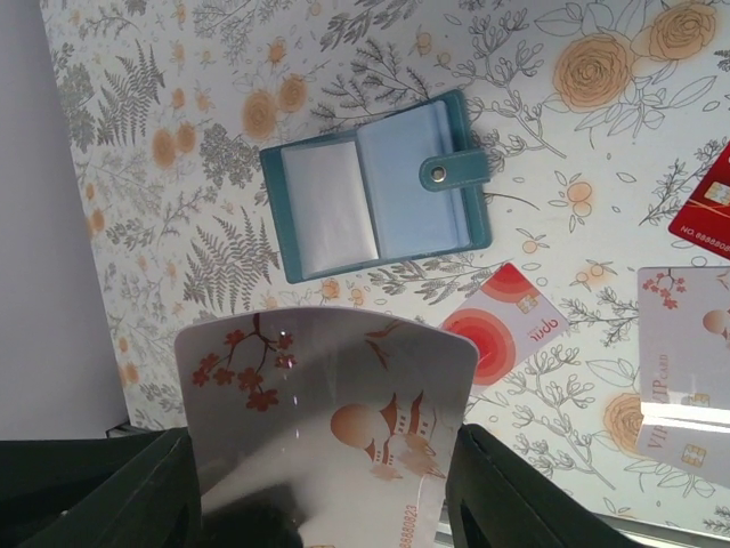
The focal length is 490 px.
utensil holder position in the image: Can't see any utensil holder.
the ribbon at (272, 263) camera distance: Can't see any ribbon.
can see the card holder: 1.
